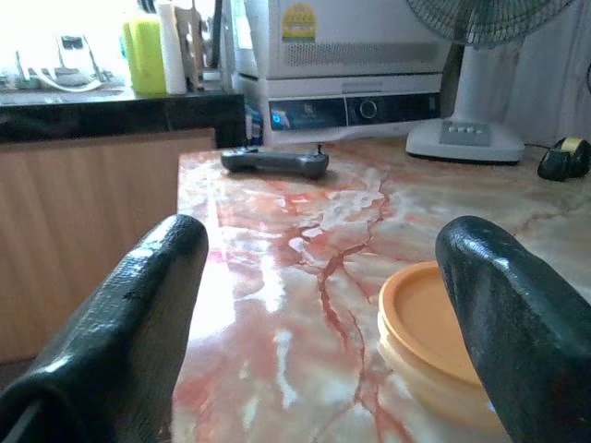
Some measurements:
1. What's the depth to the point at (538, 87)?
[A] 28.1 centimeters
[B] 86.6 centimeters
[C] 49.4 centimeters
[B]
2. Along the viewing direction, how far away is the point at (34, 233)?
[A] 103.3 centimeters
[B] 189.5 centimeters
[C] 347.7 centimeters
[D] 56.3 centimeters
[A]
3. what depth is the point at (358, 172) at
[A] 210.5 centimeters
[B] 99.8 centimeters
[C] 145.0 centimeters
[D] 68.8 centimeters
[D]
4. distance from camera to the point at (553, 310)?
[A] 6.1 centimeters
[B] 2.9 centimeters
[A]
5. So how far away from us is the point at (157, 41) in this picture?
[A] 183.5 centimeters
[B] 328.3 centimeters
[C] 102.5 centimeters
[C]
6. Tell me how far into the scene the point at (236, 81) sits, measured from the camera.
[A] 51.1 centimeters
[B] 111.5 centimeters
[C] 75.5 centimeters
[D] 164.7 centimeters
[B]
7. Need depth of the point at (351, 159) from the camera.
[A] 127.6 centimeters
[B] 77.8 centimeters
[B]
